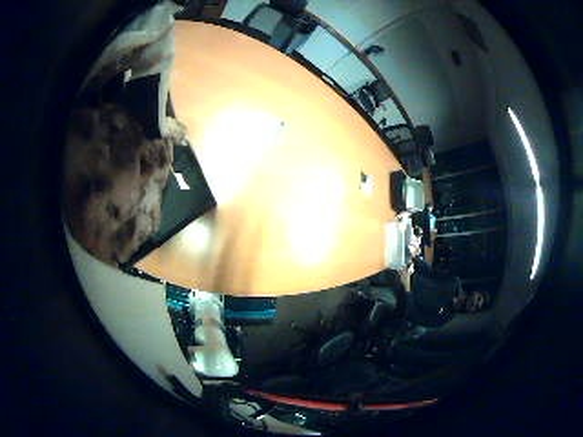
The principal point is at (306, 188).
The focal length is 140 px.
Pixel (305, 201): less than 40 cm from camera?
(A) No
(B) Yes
(A)
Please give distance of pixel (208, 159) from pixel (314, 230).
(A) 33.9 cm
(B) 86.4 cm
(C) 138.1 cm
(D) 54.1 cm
(D)
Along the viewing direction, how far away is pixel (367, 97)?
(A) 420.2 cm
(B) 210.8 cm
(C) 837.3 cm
(B)
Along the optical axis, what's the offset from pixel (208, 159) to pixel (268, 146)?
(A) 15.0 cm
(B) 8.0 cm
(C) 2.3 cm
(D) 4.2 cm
(A)
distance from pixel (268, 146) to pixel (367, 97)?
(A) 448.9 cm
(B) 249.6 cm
(B)
